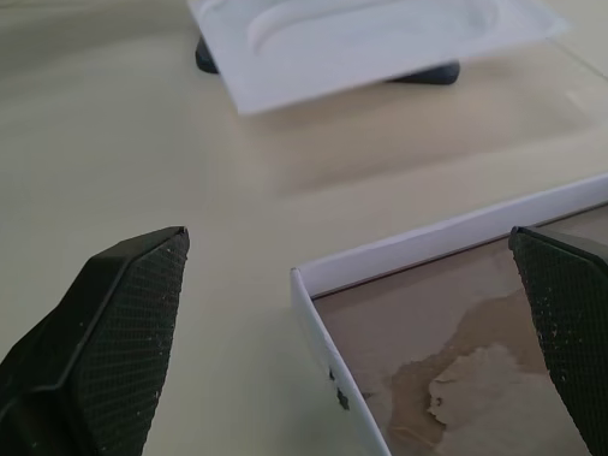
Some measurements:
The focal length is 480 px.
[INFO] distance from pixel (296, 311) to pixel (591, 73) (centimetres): 26.9
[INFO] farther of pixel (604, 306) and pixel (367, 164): pixel (367, 164)
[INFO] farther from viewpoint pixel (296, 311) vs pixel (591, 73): pixel (591, 73)
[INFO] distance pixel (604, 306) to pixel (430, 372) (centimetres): 9.5
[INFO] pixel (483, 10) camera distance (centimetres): 28.0
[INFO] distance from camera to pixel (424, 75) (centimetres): 27.7
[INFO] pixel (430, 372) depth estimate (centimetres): 15.8
